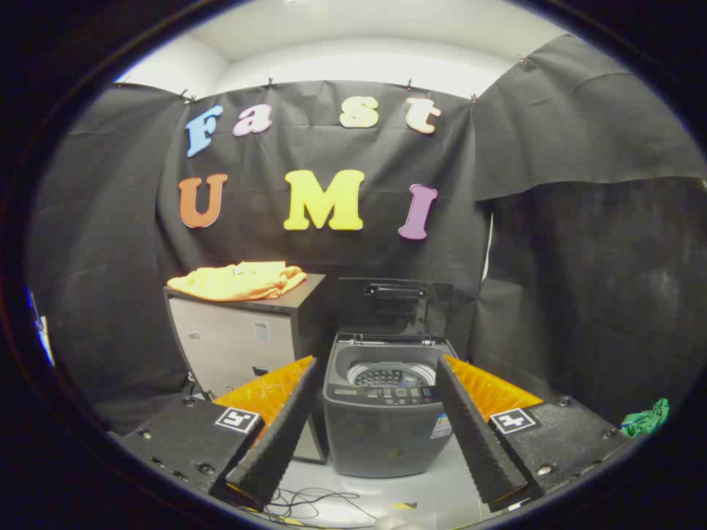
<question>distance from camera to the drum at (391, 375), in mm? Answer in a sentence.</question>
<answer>The drum at (391, 375) has a depth from the camera of 760 mm.</answer>
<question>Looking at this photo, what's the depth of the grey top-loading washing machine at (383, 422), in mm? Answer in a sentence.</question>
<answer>The depth of the grey top-loading washing machine at (383, 422) is 485 mm.</answer>
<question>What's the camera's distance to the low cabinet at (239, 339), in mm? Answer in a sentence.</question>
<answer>The low cabinet at (239, 339) is at a depth of 510 mm.</answer>
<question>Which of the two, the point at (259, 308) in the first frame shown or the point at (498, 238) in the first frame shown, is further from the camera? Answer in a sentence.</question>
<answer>Of the point at (259, 308) in the first frame shown and the point at (498, 238) in the first frame shown, the camera is farther from the point at (498, 238) in the first frame shown.</answer>
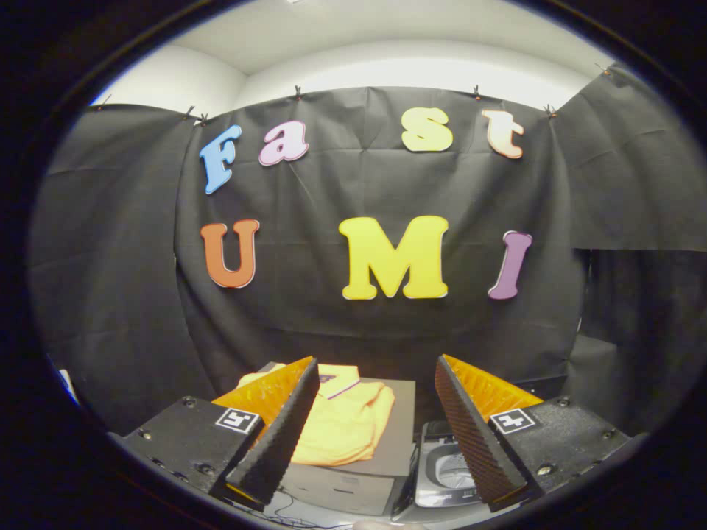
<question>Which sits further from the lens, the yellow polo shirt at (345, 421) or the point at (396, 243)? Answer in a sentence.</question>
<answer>Given the point at (396, 243) and the yellow polo shirt at (345, 421), the farther one from the lens is the point at (396, 243).</answer>
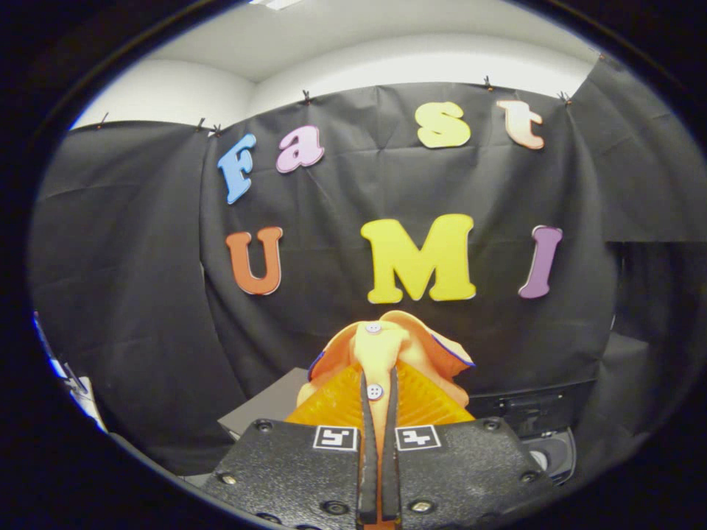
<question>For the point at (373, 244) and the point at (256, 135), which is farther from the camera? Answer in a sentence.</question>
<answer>Of the point at (373, 244) and the point at (256, 135), the one with the larger depth is the point at (256, 135).</answer>
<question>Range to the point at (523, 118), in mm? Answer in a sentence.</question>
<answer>The distance from the camera to the point at (523, 118) is 522 mm.</answer>
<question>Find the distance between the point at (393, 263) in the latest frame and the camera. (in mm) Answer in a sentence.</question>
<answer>The camera is separated from the point at (393, 263) in the latest frame by 766 mm.</answer>
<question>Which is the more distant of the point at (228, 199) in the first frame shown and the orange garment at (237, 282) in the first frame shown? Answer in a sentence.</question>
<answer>Ranking the point at (228, 199) in the first frame shown and the orange garment at (237, 282) in the first frame shown by depth, the farther comes out as the point at (228, 199) in the first frame shown.</answer>
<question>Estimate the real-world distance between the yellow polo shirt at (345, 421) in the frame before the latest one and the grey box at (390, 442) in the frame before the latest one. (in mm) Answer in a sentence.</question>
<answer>Taking depth into account, the yellow polo shirt at (345, 421) in the frame before the latest one and the grey box at (390, 442) in the frame before the latest one are 89 mm apart.</answer>
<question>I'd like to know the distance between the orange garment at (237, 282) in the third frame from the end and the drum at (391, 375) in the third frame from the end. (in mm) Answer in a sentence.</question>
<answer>A string stretched from the orange garment at (237, 282) in the third frame from the end to the drum at (391, 375) in the third frame from the end would measure 622 mm.</answer>
